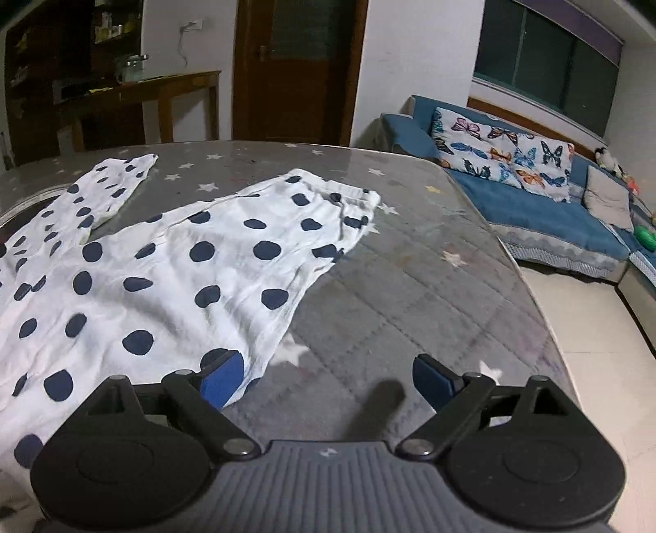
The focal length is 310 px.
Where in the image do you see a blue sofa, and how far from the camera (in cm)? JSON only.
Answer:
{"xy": [545, 213], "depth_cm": 137.0}

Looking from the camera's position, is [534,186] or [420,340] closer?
[420,340]

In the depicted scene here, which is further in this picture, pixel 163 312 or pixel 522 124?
pixel 522 124

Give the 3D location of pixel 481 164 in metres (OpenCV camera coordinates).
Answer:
(0.932, -0.723, 1.559)

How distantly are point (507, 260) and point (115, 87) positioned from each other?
6.135ft

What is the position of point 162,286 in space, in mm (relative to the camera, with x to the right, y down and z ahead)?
(-118, 2, 195)

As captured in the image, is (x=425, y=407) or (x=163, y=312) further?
(x=163, y=312)

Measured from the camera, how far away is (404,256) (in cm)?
26.0

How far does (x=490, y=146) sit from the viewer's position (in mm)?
1608

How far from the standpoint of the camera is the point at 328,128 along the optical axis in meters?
2.122

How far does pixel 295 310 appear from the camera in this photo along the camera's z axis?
0.652 ft

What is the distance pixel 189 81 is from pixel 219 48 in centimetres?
54.7

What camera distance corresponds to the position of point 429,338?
7.53 inches

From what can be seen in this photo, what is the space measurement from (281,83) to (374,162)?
200.4 centimetres

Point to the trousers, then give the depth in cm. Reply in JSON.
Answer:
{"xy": [172, 267], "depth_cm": 21.0}

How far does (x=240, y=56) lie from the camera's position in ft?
5.200

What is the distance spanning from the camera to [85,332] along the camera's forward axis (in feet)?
0.512

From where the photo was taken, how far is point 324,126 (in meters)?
2.109

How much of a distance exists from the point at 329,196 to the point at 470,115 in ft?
6.229
